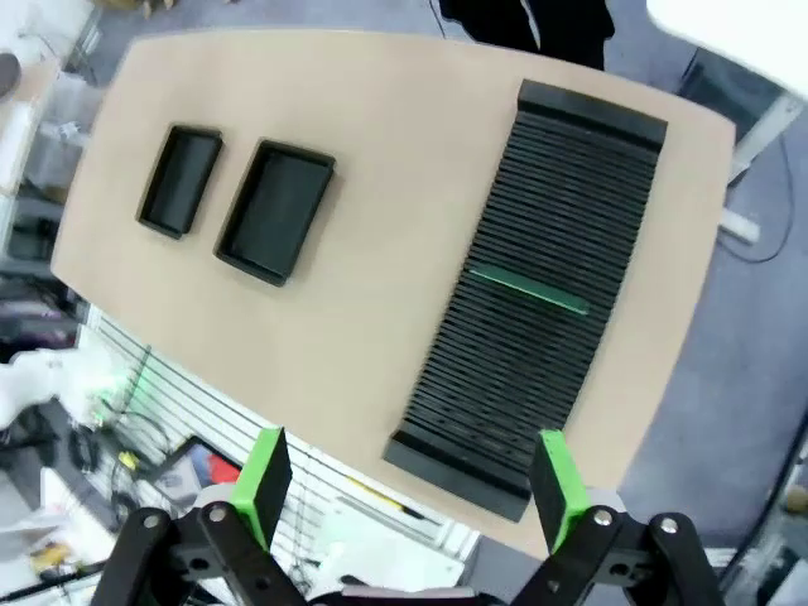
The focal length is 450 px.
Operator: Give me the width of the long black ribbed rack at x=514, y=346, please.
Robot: The long black ribbed rack at x=514, y=346 is approximately 17.4 cm in width.
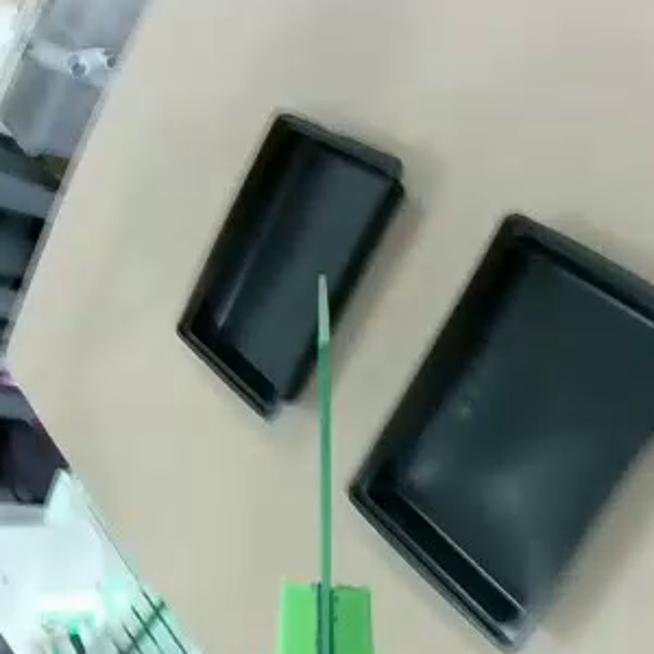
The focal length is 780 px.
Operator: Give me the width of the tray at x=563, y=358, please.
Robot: The tray at x=563, y=358 is approximately 12.4 cm in width.
